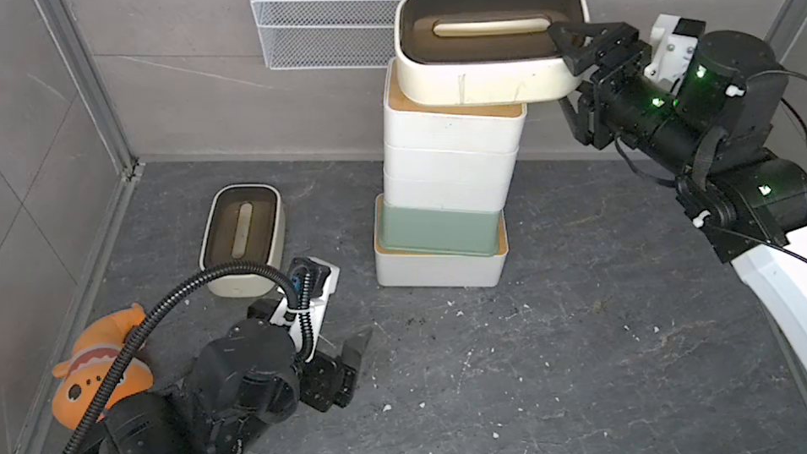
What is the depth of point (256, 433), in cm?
51.3
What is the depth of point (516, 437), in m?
0.883
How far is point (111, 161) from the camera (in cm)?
122.9
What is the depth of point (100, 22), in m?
1.045
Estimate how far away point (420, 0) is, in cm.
66.1
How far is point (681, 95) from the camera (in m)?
0.510
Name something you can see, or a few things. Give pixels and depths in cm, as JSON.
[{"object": "bamboo-lid tissue box front", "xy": [477, 179], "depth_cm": 84.0}, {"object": "white box grey-blue lid", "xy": [412, 177], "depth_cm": 84.8}, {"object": "green square tissue box", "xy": [472, 232], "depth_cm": 92.7}, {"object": "large white bamboo-lid tissue box", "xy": [394, 266], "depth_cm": 99.6}]
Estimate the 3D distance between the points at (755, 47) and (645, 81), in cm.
10.3
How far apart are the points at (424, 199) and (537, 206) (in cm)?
34.3
